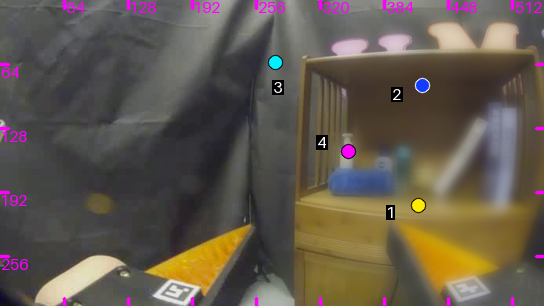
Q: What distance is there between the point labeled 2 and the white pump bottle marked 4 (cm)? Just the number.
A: 35.0
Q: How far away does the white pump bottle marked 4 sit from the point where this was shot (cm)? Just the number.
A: 80.2
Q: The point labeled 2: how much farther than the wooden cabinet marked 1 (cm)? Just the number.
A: 18.6
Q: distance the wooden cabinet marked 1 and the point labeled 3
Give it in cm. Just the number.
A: 81.4
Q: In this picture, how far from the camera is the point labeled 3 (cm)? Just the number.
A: 99.4
